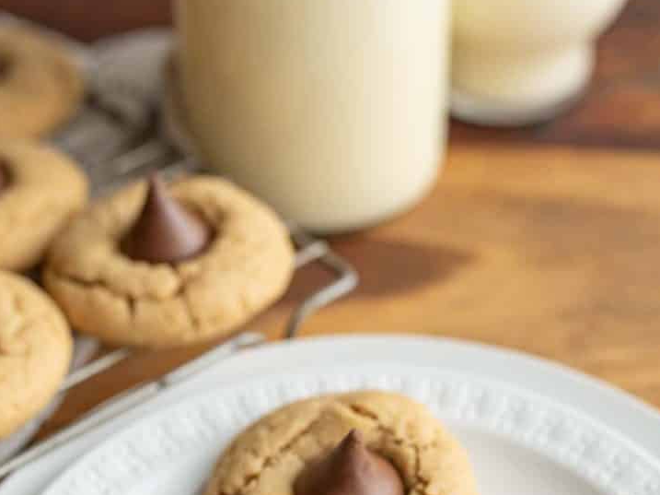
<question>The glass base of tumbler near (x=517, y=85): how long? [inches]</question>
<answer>1.6</answer>
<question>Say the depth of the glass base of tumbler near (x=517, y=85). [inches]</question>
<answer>23.0</answer>
